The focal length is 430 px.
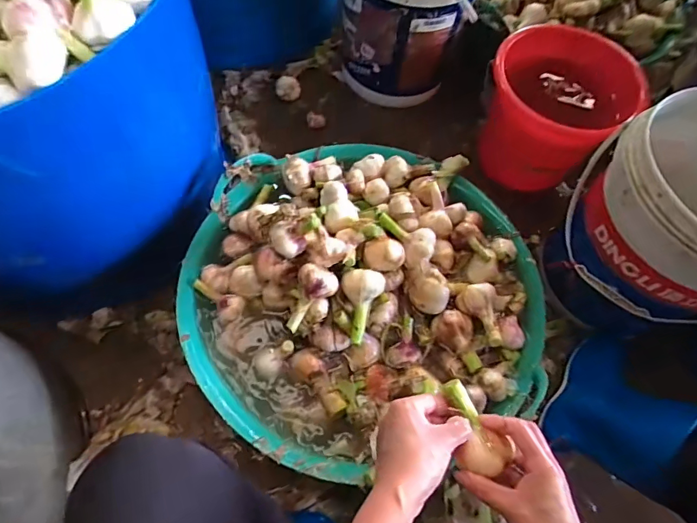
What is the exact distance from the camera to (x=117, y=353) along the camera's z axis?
2.431 feet

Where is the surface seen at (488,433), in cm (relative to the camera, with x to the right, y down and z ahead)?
(13.3, 16.4, 40.6)

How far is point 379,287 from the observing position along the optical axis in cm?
59.5

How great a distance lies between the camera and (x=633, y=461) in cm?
58.3

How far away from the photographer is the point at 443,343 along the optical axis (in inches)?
24.31

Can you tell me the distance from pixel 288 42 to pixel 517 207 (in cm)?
68.3

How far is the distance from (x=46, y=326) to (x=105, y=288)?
11.2 cm

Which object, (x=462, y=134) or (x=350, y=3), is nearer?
(x=350, y=3)

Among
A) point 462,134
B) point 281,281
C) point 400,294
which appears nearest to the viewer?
point 281,281

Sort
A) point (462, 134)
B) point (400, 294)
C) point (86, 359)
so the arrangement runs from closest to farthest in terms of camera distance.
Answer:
point (400, 294) → point (86, 359) → point (462, 134)

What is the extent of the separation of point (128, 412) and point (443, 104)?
3.111 feet

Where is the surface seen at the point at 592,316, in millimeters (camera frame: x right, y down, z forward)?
(433, 97, 755)

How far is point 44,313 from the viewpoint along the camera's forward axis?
73.5 cm

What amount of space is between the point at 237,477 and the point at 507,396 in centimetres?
37.7

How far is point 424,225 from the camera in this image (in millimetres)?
653

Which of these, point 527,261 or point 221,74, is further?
point 221,74

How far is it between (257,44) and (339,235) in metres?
0.67

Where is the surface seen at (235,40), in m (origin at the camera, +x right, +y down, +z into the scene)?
(-0.266, -0.519, 1.005)

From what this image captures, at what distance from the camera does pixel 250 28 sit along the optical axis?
3.294 feet

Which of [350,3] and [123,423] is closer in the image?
[123,423]

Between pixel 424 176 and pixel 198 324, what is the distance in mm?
445

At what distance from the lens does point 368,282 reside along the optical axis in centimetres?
58.9

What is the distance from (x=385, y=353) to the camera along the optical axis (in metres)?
0.62
